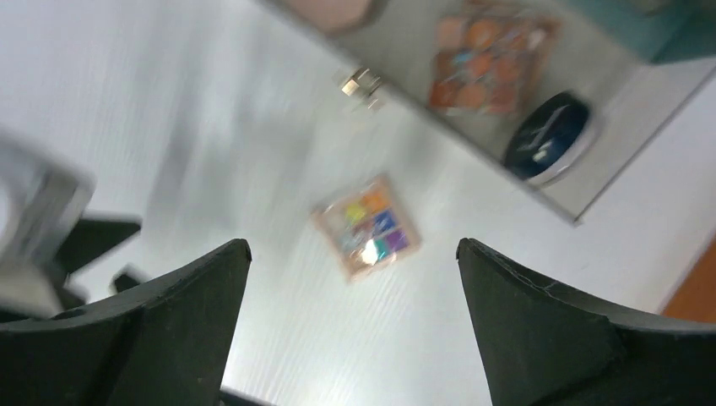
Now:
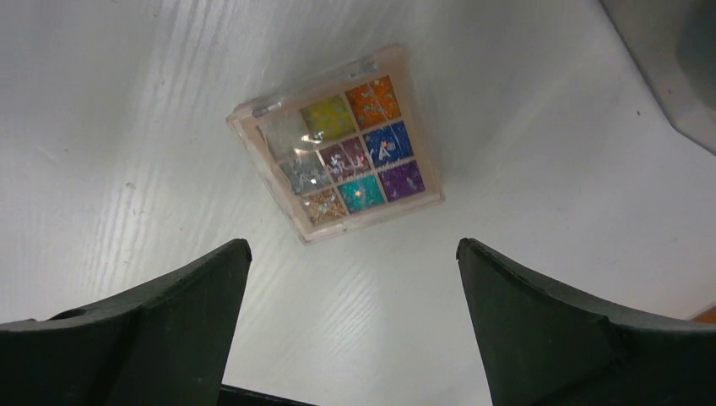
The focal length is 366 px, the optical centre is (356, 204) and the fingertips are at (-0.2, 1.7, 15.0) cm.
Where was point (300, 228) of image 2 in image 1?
[346, 274]
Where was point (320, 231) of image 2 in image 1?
[357, 274]
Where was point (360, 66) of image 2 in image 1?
[366, 184]
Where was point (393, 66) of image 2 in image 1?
[381, 182]
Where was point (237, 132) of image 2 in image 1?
[313, 222]
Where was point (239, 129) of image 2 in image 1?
[313, 220]
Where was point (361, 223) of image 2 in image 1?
[379, 267]
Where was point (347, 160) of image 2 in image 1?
[366, 231]
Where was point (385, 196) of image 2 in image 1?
[389, 250]
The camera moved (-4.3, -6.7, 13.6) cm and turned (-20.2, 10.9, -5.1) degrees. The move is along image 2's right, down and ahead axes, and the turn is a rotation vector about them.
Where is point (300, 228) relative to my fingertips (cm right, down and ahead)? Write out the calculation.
In image 1: (346, 274)
Lens distortion: small
With the camera's turn undone = (346, 274) rotated by (20.2, -10.9, 5.1) degrees = (274, 139)
Shift in y = 139 - 228 = -89 px
Pixels from centre = 139 - 204 = -65 px
Depth = (focal length * move down - pixels from centre * move ahead) / shift = (366 * (-6.7) - (-65) * 13.6) / (-89) = (-2452.2 - (-884)) / (-89) = -1568.2 / (-89) = 17.6 cm
Right of the camera = (x - centre x) * depth / focal length = (300 - 356) * 17.6 / 366 = -2.7 cm
Down from the camera = (y - centre y) * depth / focal length = (228 - 204) * 17.6 / 366 = 1.2 cm
Offset = (right, down, depth) - fingertips = (-2.7, 1.2, 17.6) - (-0.2, 1.7, 15.0) = (-2.5, -0.5, 2.6) cm
Between the fingers? no
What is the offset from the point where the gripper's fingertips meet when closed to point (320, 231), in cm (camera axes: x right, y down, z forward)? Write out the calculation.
In image 1: (357, 274)
Lens distortion: small
With the camera's turn undone = (357, 274) rotated by (20.2, -10.9, 5.1) degrees = (286, 140)
Shift in y = 140 - 231 = -91 px
Pixels from centre = 140 - 204 = -64 px
Depth = (focal length * move down - pixels from centre * move ahead) / shift = (366 * (-6.7) - (-64) * 13.6) / (-91) = (-2452.2 - (-870.4)) / (-91) = -1581.8 / (-91) = 17.4 cm
Right of the camera = (x - centre x) * depth / focal length = (320 - 356) * 17.4 / 366 = -1.7 cm
Down from the camera = (y - centre y) * depth / focal length = (231 - 204) * 17.4 / 366 = 1.3 cm
Offset = (right, down, depth) - fingertips = (-1.7, 1.3, 17.4) - (-0.2, 1.7, 15.0) = (-1.5, -0.4, 2.4) cm
Between the fingers? no
